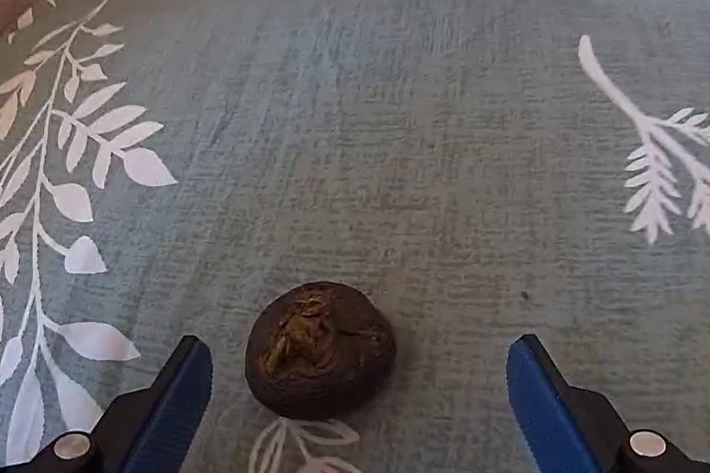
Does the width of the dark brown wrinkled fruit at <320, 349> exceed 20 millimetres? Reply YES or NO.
YES.

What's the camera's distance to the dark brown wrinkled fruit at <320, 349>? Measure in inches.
5.0

